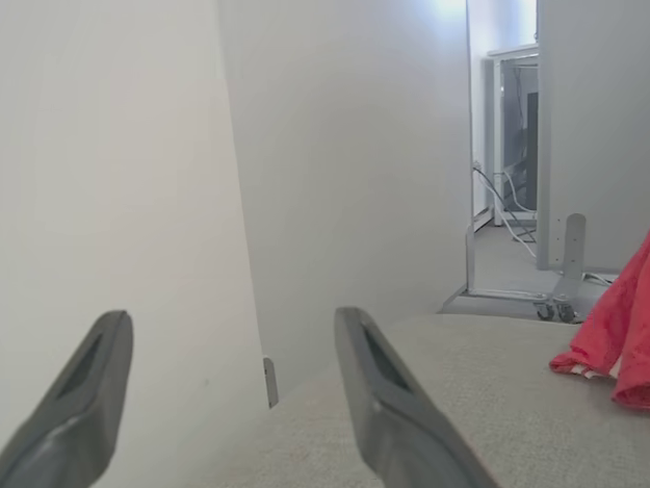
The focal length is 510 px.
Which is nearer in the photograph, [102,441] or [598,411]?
[102,441]

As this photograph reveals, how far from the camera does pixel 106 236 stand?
1.351ft

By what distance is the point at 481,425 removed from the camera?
13.44 inches

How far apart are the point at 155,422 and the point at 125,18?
36.4cm

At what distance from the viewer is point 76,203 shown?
38.3cm

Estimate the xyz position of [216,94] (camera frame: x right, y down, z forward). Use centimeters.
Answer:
(-10.9, -15.1, 50.5)

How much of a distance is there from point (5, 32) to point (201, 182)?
22.3 centimetres

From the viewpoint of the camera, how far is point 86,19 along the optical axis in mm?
365

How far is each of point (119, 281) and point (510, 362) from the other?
325 millimetres

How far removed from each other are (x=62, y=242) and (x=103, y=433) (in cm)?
34.7

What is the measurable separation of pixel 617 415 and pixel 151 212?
14.84 inches

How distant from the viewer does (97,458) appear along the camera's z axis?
0.07 meters

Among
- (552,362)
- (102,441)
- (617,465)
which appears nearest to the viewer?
(102,441)

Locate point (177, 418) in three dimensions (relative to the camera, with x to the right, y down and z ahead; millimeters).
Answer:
(-146, 174, 494)

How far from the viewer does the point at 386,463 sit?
0.08m

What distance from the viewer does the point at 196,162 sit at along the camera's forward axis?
0.49 metres

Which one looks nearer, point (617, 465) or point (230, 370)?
point (617, 465)

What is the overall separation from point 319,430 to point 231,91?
1.137 ft

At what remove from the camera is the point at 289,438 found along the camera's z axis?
0.35m

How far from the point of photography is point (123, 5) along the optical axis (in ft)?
1.29

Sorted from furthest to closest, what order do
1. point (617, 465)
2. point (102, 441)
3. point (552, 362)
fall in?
point (552, 362) → point (617, 465) → point (102, 441)

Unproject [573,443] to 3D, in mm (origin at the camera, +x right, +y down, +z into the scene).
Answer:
(141, 115, 318)

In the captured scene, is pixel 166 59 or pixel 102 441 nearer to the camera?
pixel 102 441
